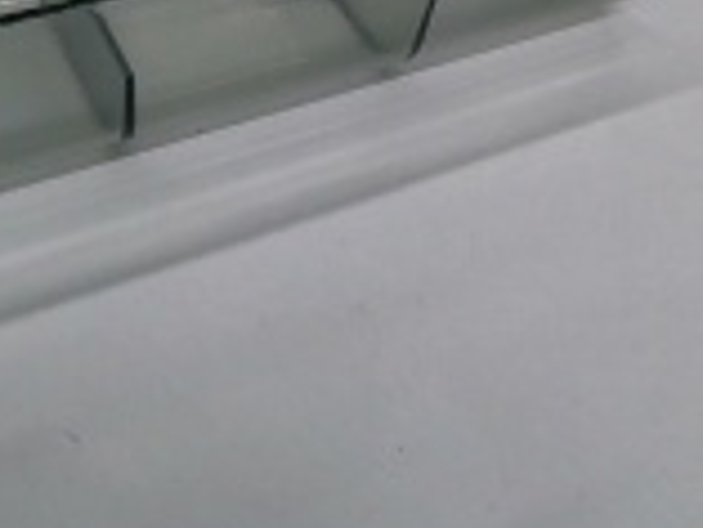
the spot at (655, 158) camera range: 20.4 cm
viewer distance to the spot at (373, 194): 18.6 cm
range the spot at (24, 297) to the spot at (373, 194): 6.6 cm
Euclidean the spot at (208, 248)–the spot at (655, 158): 9.6 cm
